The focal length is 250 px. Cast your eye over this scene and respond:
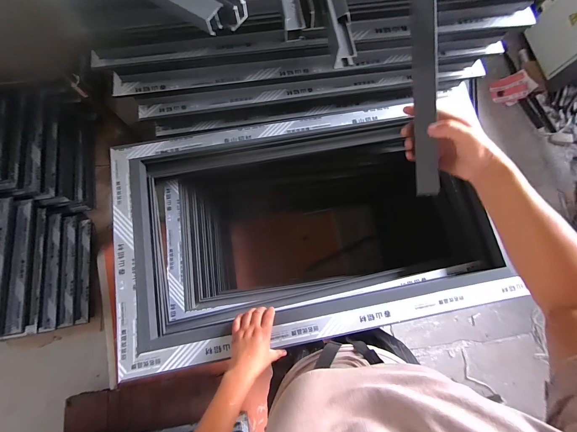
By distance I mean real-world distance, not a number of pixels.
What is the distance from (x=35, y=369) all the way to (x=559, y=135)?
11.104ft

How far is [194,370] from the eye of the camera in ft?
4.308

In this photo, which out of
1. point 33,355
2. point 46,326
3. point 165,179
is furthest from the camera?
point 33,355

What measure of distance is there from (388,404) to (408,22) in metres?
0.499

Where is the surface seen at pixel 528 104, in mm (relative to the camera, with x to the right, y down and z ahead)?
(1591, -742, 1694)

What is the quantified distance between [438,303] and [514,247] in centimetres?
26.1

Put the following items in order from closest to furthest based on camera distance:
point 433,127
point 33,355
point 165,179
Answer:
1. point 433,127
2. point 165,179
3. point 33,355

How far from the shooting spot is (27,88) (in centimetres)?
110.1

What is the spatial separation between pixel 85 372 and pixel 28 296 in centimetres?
64.6

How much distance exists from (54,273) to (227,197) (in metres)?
0.866

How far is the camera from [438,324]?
4.529ft

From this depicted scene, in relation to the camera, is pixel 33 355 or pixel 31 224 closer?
pixel 31 224

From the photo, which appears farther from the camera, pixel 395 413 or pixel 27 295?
pixel 27 295

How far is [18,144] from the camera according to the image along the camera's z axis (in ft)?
3.462

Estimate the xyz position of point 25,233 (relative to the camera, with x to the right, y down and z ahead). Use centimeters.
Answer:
(-108.7, 7.0, 105.1)

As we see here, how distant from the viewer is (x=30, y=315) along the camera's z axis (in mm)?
1040

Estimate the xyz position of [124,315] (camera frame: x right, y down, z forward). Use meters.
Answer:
(-0.360, 0.218, 0.559)

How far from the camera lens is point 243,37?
1.765 feet

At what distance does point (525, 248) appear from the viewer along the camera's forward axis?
0.362 m

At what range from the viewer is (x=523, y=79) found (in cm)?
168.8

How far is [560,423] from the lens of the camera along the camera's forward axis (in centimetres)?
23.0

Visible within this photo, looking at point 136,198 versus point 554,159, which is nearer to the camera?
point 136,198

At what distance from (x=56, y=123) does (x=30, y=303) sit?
0.830 metres
